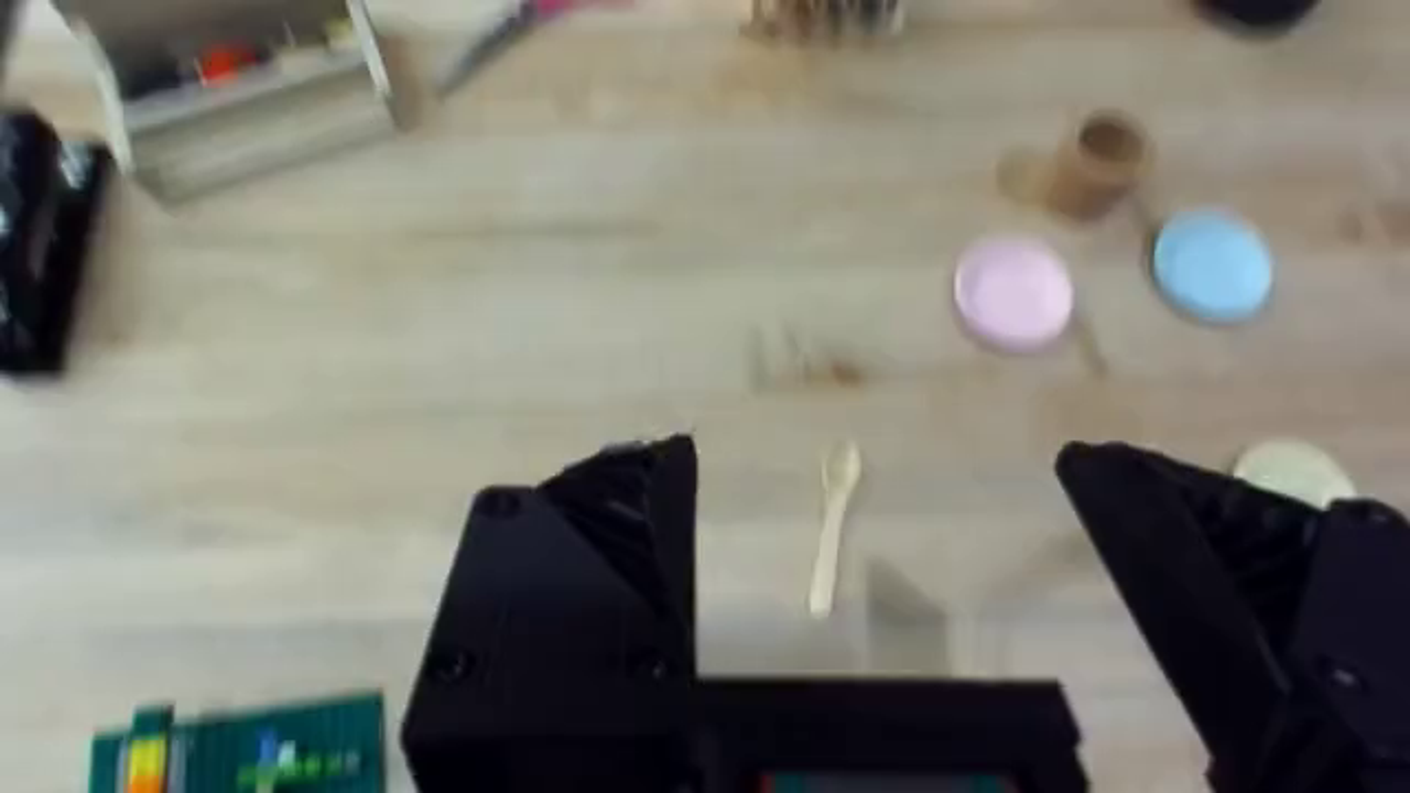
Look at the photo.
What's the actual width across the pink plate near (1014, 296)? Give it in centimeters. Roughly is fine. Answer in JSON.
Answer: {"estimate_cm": 8}
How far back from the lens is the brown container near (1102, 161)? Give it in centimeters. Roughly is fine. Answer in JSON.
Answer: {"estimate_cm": 56}
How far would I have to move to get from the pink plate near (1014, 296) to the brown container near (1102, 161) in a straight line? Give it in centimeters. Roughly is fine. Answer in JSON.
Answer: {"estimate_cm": 12}
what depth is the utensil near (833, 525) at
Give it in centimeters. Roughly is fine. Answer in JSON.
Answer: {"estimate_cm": 50}
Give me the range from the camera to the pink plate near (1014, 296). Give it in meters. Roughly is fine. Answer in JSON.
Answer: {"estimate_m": 0.55}
